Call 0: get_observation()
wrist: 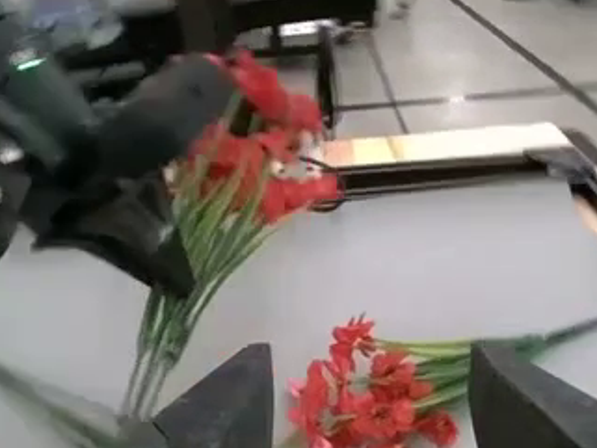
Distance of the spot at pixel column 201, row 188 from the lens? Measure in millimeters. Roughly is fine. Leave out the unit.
311

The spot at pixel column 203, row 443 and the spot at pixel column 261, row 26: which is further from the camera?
spot at pixel column 261, row 26

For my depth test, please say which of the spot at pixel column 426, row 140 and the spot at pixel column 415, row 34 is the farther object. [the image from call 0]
spot at pixel column 415, row 34

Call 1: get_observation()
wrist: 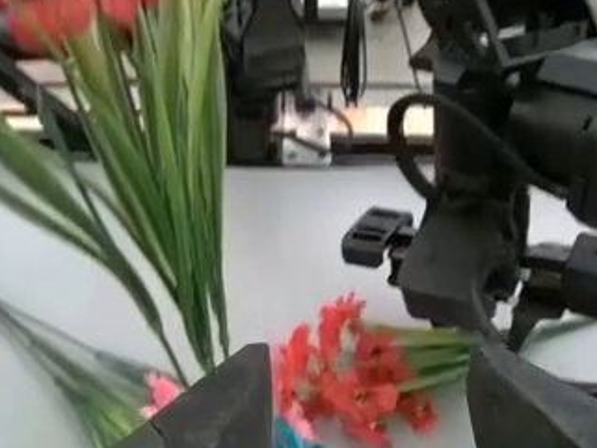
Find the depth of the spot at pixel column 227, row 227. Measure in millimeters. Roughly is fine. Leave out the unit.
555

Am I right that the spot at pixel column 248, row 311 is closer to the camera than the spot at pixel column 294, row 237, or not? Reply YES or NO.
YES

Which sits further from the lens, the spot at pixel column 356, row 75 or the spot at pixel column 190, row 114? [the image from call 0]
spot at pixel column 356, row 75

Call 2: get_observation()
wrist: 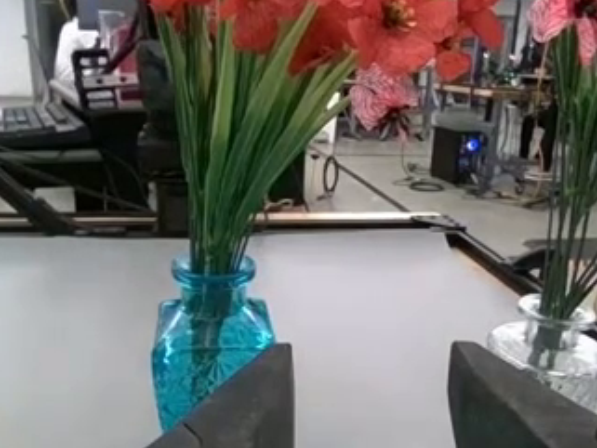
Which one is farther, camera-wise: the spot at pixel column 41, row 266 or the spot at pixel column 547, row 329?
spot at pixel column 41, row 266

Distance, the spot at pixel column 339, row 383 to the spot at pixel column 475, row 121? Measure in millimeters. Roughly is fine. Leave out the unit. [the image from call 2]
4928

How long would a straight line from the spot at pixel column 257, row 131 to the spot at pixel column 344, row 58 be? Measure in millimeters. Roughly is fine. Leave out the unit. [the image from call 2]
52

